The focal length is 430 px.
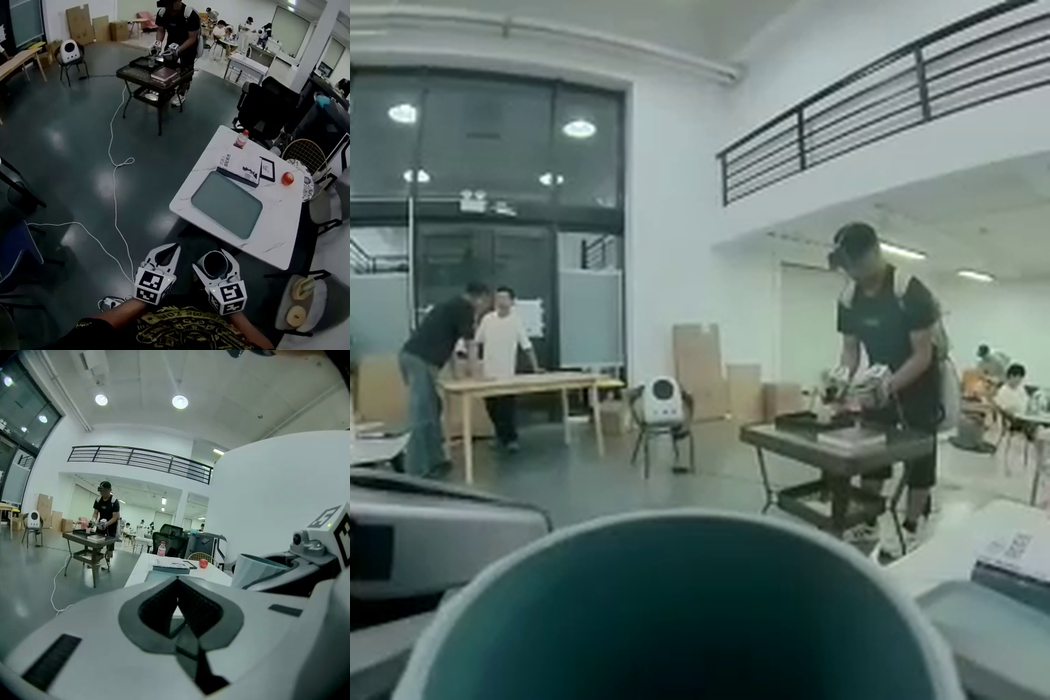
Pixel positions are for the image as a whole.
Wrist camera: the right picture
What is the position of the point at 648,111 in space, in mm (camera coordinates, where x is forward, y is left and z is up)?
(5314, 625, 3117)

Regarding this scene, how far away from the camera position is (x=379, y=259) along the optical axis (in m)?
4.031

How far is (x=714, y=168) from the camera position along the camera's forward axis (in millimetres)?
5792

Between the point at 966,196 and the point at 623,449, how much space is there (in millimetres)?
3830

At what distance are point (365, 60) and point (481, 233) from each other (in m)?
2.588

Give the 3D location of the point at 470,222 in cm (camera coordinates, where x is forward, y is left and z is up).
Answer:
(454.0, 260.8, 153.5)

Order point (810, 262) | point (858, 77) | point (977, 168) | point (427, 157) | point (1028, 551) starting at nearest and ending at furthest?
point (1028, 551)
point (977, 168)
point (858, 77)
point (427, 157)
point (810, 262)

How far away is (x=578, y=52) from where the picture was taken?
481.8cm

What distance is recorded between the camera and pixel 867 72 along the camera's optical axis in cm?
362.4

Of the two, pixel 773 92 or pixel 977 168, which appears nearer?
pixel 977 168

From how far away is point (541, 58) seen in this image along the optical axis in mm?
4598

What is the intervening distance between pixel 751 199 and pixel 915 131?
2.253m

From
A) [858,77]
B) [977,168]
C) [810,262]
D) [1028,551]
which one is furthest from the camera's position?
[810,262]

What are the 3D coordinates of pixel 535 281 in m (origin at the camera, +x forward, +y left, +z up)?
(4.947, 1.954, 0.851)

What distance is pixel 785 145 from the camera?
4.676 metres

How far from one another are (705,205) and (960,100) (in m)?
3.424

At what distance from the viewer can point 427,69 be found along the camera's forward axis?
4.233 meters

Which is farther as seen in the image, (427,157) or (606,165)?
(606,165)

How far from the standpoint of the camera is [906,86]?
3313 millimetres

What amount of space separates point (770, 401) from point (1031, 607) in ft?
19.013

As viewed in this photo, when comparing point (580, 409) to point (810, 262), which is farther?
point (810, 262)

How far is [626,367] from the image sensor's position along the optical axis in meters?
5.409

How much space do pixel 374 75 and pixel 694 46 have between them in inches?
155.94
